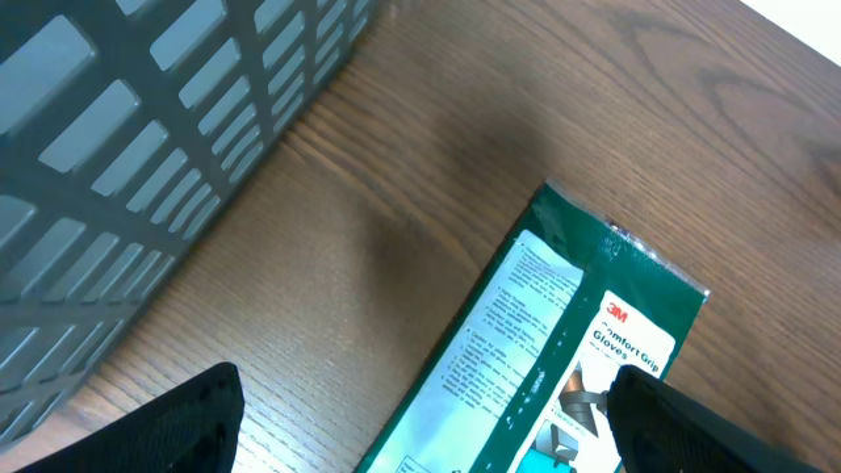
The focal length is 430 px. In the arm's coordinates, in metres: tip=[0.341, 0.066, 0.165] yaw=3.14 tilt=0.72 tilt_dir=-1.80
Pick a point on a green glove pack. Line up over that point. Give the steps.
Green glove pack: pixel (580, 308)
Going straight down, the gripper lands at: (366, 360)
Error right in the picture: about 0.137 m
Error up in the picture: about 0.033 m
Picture right, in the arm's axes = (cos(yaw), sin(yaw)) = (cos(3.14), sin(3.14)) = (-1.000, 0.002)
Picture up, in the arm's axes = (-sin(yaw), cos(yaw)) = (-0.002, -1.000)
Move = error right * picture right + error up * picture up = 0.137 * (-1.000, 0.002) + 0.033 * (-0.002, -1.000) = (-0.137, -0.033) m
New position = tip + move = (0.341, 0.066) + (-0.137, -0.033) = (0.204, 0.033) m
Distance to move = sqrt((-0.137)^2 + (-0.033)^2) = 0.141 m
Already lined up (within 0.02 m)? 0.141 >= 0.02, so no
